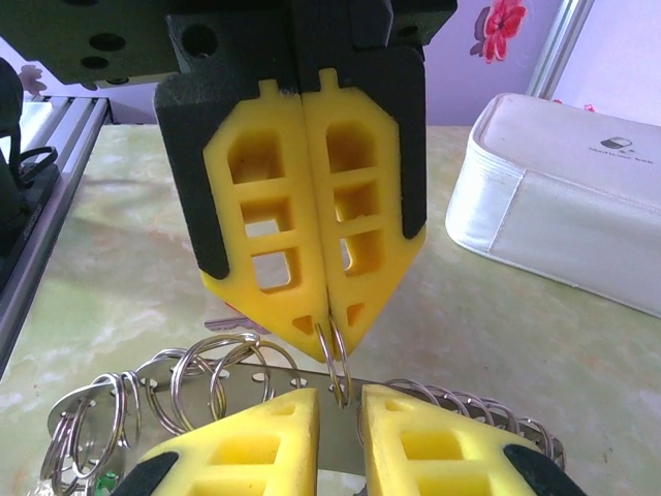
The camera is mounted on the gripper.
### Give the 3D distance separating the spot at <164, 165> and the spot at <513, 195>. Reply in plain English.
The spot at <164, 165> and the spot at <513, 195> are 35.7 cm apart.

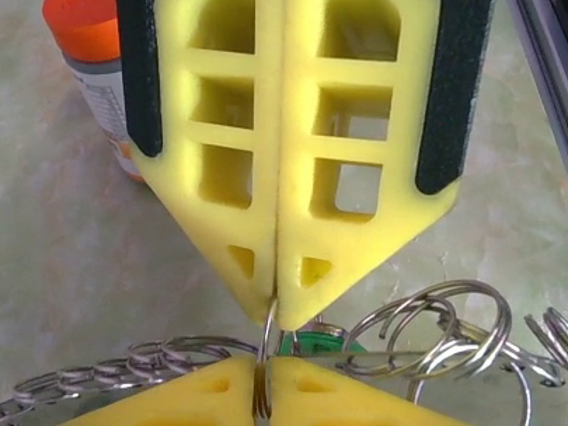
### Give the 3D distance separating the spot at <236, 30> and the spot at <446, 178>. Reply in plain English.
The spot at <236, 30> and the spot at <446, 178> are 4.1 cm apart.

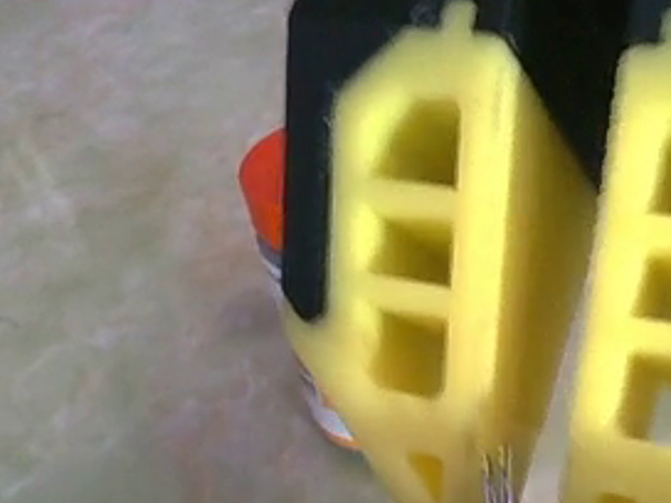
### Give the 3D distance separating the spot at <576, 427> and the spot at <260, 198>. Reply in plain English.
The spot at <576, 427> and the spot at <260, 198> are 19.7 cm apart.

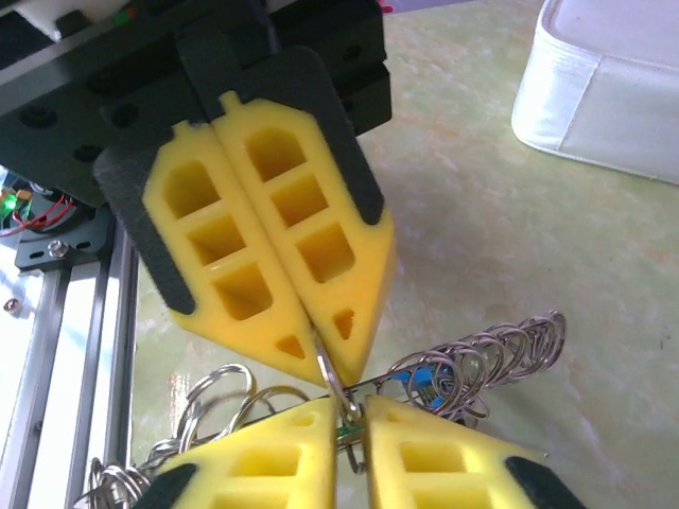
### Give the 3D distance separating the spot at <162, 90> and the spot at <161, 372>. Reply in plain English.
The spot at <162, 90> and the spot at <161, 372> are 22.0 cm apart.

